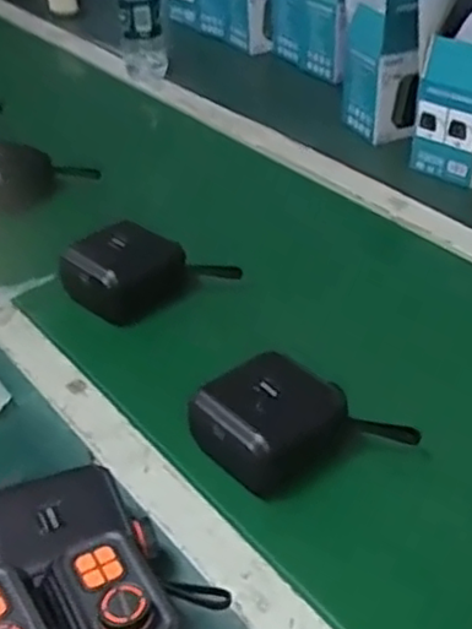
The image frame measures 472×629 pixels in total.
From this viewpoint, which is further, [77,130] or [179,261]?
[77,130]

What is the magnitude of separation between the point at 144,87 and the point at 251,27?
0.201m

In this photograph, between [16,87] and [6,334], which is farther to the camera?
[16,87]

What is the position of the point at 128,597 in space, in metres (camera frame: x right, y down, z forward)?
(-0.053, 0.137, 0.369)

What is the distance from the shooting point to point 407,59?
962 mm

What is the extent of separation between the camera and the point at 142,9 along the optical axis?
3.761 ft

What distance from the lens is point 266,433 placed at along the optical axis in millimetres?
542

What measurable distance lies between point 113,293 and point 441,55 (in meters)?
0.454

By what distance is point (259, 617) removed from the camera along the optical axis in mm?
466

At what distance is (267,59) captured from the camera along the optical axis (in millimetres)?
1242

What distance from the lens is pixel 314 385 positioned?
1.866 feet

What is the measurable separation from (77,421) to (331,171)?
500 millimetres

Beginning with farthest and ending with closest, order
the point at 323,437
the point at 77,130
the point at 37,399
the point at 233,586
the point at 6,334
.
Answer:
1. the point at 77,130
2. the point at 6,334
3. the point at 37,399
4. the point at 323,437
5. the point at 233,586

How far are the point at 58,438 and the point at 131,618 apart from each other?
0.250m

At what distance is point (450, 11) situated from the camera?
2.943 feet

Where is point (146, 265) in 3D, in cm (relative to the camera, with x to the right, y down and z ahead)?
(-8.2, -4.4, 73.4)

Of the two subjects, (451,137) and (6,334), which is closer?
(6,334)

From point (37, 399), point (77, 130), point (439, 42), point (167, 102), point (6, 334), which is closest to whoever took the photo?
point (37, 399)

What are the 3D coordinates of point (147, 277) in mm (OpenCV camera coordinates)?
(-82, -33, 739)

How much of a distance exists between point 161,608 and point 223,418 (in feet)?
0.610

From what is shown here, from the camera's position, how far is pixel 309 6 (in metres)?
1.182

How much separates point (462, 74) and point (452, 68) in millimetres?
14

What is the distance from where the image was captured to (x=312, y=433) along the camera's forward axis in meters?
0.550
